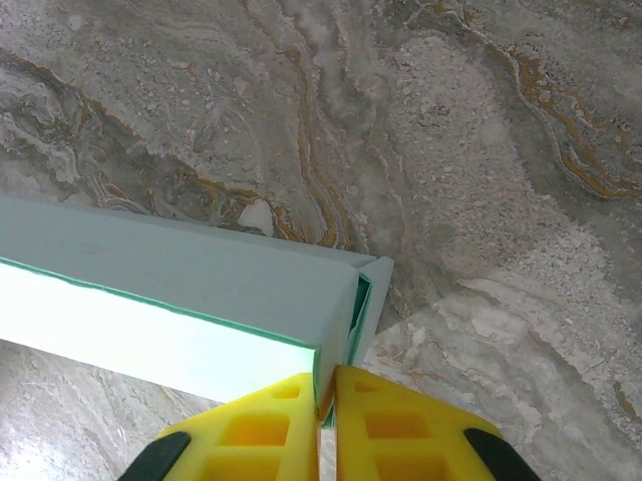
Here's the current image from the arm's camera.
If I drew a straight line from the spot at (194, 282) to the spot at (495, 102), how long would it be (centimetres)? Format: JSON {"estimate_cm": 17.0}
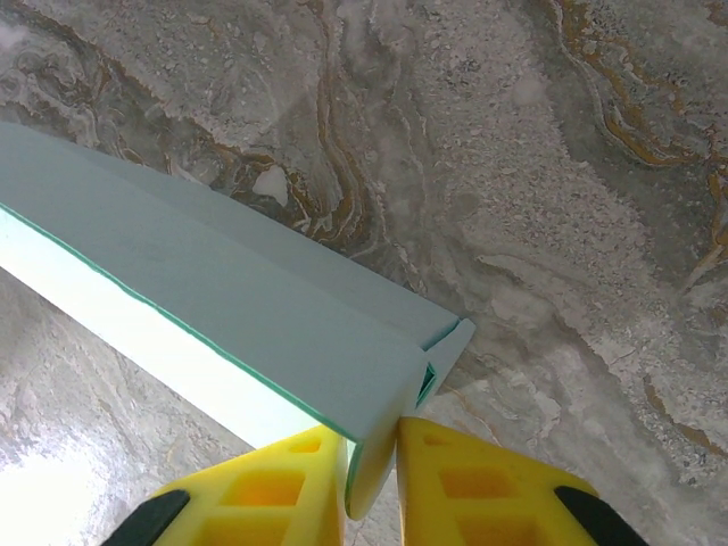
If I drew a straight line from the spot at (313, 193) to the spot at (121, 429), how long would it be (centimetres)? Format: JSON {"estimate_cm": 18.0}
